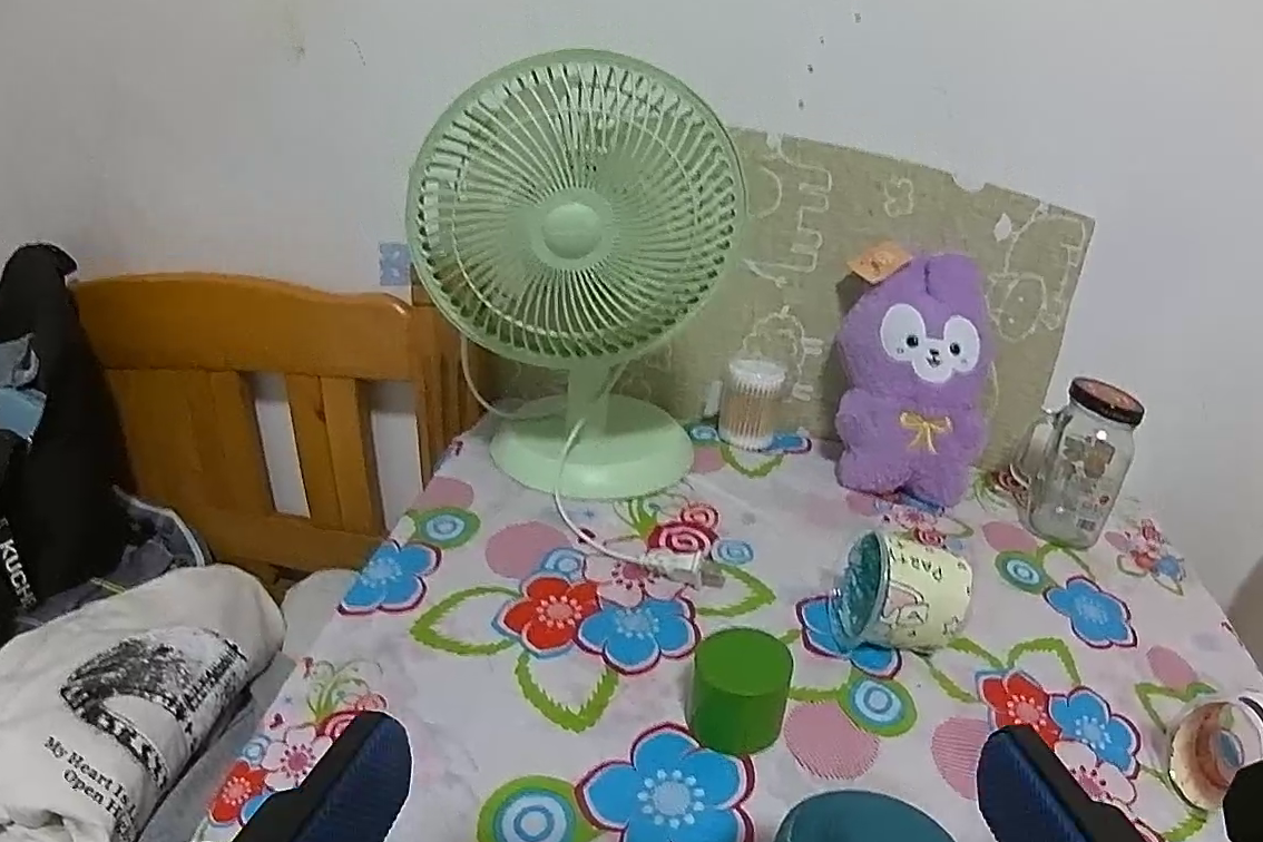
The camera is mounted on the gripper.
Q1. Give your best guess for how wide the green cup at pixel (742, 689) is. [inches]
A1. Approx. 1.9 inches.

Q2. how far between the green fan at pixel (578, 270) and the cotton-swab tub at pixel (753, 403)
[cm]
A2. Approx. 25.4 centimeters.

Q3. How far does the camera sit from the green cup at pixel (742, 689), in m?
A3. Approx. 0.316 meters.

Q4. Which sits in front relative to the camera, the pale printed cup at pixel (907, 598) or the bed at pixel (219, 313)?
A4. The pale printed cup.

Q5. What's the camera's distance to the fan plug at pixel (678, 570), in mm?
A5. Approx. 442 millimeters.

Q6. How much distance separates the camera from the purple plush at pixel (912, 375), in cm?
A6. Approx. 53.8 centimeters.

